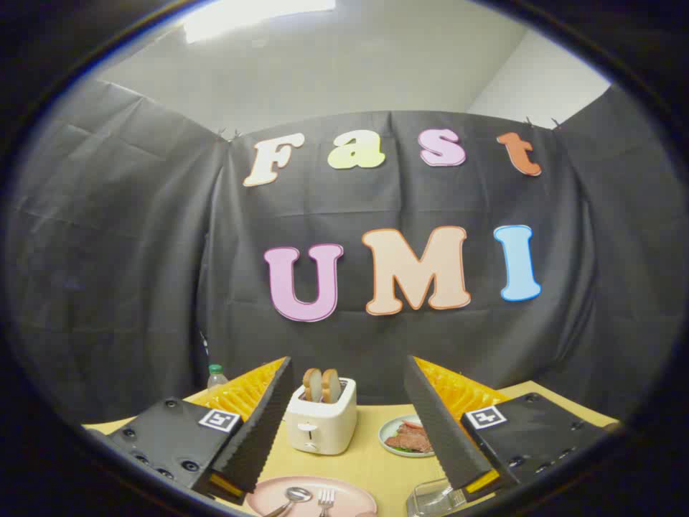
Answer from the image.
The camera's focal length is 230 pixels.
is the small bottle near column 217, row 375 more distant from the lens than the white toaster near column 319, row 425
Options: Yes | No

Yes

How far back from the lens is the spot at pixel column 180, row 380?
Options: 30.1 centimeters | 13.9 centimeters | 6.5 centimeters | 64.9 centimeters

64.9 centimeters

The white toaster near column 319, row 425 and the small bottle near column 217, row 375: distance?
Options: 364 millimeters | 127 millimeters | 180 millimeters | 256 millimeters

256 millimeters

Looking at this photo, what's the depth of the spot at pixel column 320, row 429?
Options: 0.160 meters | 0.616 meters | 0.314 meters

0.314 meters

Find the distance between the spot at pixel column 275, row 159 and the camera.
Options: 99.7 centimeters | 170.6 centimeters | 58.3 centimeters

99.7 centimeters

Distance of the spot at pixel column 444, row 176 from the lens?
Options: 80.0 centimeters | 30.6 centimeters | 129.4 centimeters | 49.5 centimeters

80.0 centimeters

